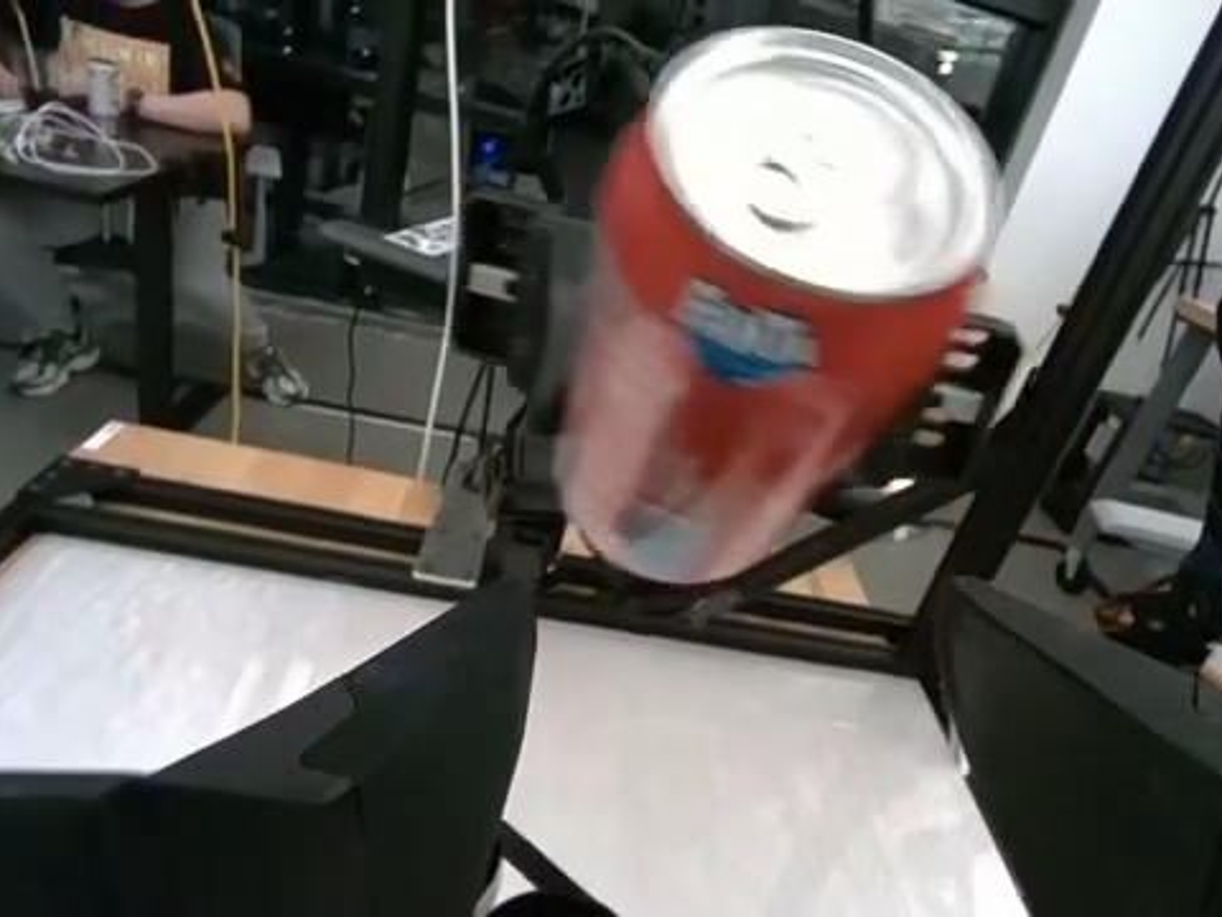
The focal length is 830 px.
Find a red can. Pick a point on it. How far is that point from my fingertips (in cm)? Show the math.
Where the fingertips would meet: pixel (733, 610), depth ≈ 11.0 cm
Red can: pixel (798, 207), depth ≈ 12.3 cm
Ahead = object depth - fingertip depth = 12.3 - 11.0 = 1.3 cm
Right of the fingertips ≈ 1.1 cm
Down from the fingertips ≈ -5.8 cm
Distance = √(ahead² + right² + down²) = √(1.3² + 1.1² + (-5.8)²) = 6.0 cm
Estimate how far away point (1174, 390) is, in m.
2.55
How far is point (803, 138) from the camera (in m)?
0.13
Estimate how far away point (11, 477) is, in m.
1.86
